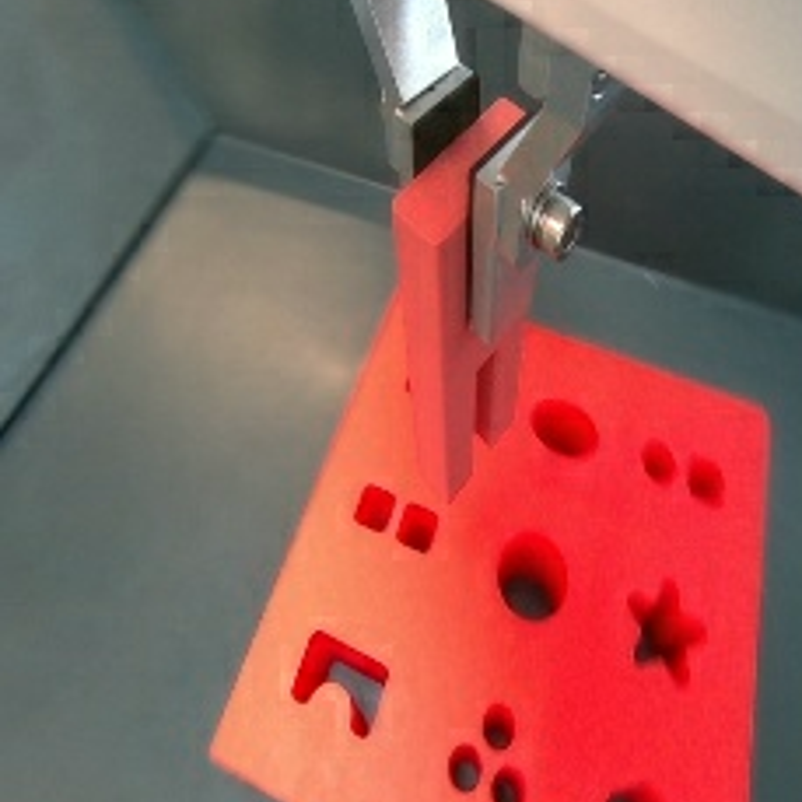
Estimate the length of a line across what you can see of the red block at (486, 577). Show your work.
Actual size: about 23.8 cm
Edge pixels: (284, 566), (756, 592)
Apparent size = sqrt((756 - 284)^2 + (592 - 566)^2) = 473 px
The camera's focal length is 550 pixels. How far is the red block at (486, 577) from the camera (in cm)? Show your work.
Depth = focal length * actual size / apparent size = 550 * 23.8 / 473 = 27.7 cm
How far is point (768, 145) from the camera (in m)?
0.066
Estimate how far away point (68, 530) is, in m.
0.348
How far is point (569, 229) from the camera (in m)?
0.111
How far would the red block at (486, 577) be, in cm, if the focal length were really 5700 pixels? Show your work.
Depth = focal length * actual size / apparent size = 5700 * 23.8 / 473 = 286.8 cm
